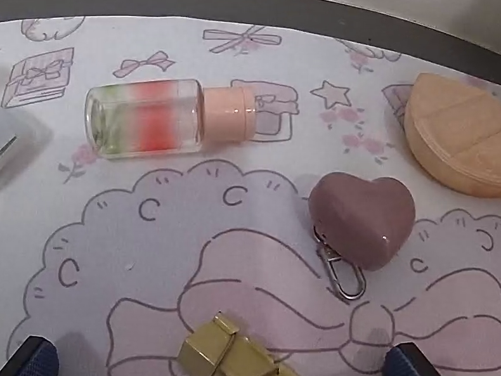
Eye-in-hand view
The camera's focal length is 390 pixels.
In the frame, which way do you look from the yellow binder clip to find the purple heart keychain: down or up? Up.
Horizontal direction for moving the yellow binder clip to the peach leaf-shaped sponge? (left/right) Right.
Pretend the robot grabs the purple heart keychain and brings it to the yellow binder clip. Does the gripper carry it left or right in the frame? Left.
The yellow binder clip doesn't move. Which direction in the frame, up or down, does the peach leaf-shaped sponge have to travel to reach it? Down.
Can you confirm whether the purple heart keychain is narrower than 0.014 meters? Nope.
